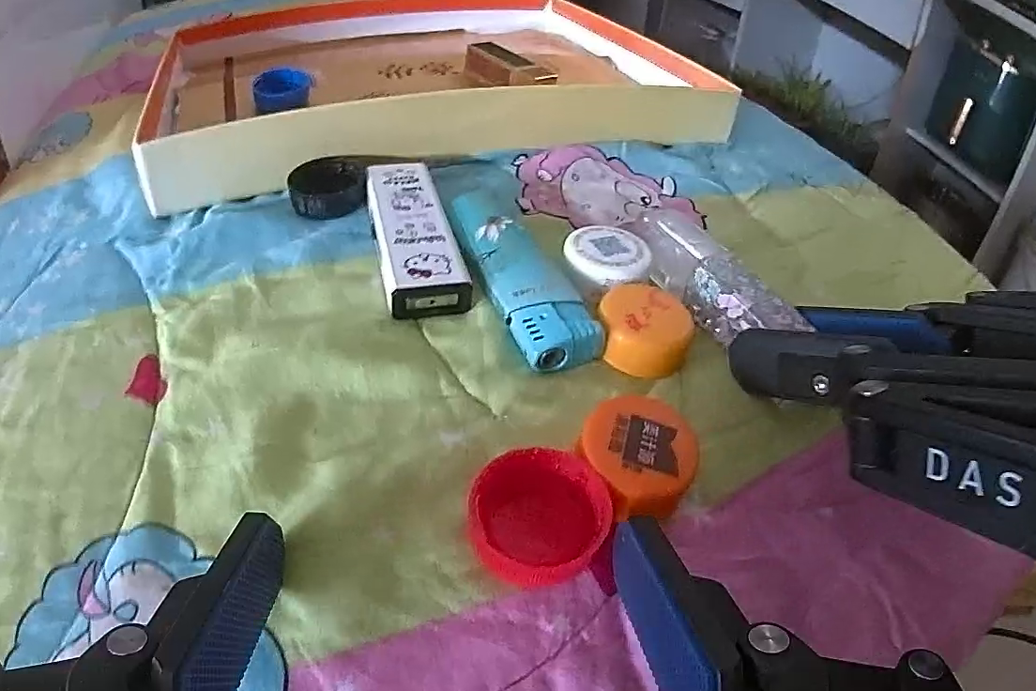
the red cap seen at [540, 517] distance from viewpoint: 12.2 cm
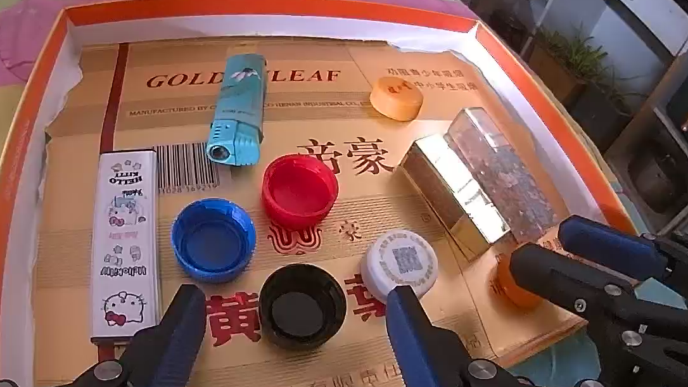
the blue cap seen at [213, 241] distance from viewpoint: 14.2 cm
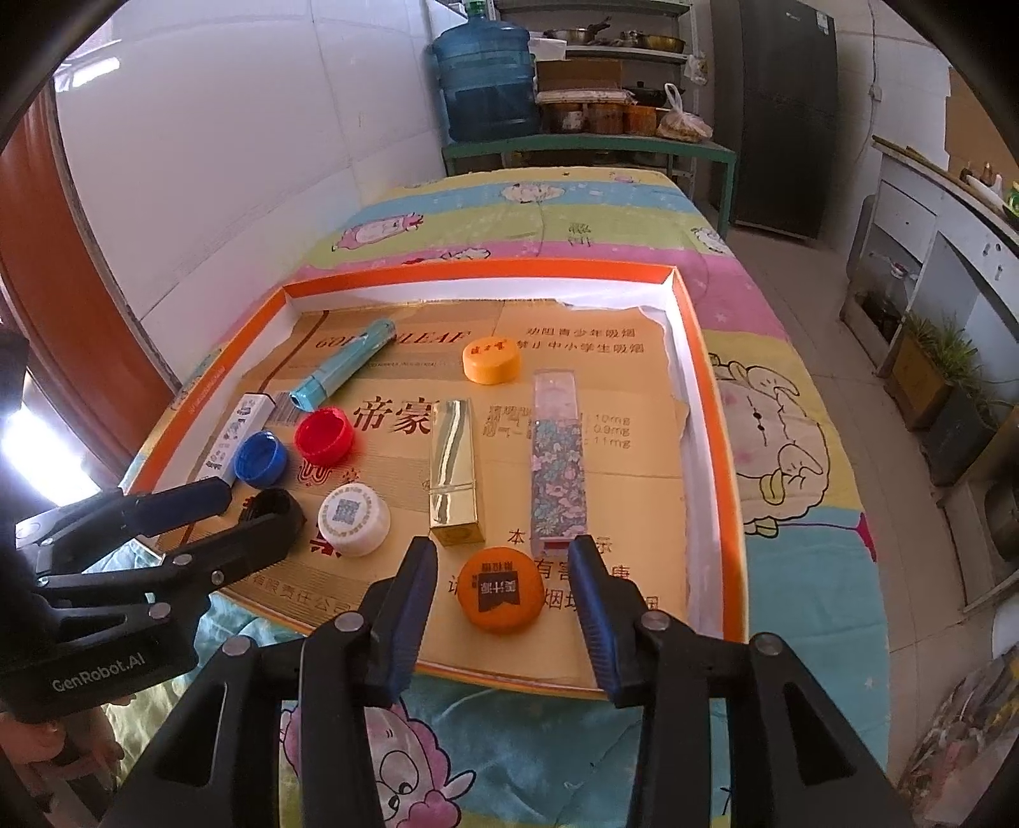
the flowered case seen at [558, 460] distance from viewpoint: 14.2 cm
